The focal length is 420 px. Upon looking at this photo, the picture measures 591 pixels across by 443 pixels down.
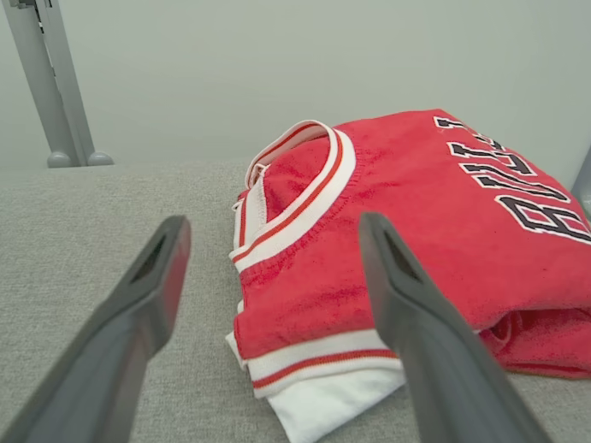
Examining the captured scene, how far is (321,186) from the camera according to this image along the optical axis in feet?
0.766

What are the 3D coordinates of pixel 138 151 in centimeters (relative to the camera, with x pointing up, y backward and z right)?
(11.5, -67.9, -26.1)

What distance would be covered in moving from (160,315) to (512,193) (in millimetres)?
214

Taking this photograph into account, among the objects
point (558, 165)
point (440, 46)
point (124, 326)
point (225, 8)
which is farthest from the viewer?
point (558, 165)

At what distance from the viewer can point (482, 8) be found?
2.040 feet

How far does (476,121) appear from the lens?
0.735m

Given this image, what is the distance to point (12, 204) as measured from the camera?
0.316m

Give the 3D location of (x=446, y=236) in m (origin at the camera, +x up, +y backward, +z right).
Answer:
(-0.007, -0.202, 0.069)

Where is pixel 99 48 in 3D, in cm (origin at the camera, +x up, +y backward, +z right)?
(25.1, -57.4, -28.3)

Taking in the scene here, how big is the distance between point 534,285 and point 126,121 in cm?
61.6

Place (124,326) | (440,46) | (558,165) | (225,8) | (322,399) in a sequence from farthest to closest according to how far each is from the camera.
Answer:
(558,165)
(440,46)
(225,8)
(322,399)
(124,326)

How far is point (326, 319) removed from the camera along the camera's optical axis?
18.1 cm

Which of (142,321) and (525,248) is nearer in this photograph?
(142,321)

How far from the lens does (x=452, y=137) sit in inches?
10.89

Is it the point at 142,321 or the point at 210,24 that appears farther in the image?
the point at 210,24

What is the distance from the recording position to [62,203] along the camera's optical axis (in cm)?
32.1

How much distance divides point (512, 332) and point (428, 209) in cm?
6.7

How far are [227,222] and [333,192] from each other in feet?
0.340

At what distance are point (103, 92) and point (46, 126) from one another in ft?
0.392

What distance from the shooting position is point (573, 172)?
83.2 cm

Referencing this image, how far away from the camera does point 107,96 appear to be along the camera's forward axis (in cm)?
61.7

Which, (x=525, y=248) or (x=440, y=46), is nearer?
(x=525, y=248)

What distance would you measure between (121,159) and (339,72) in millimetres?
383
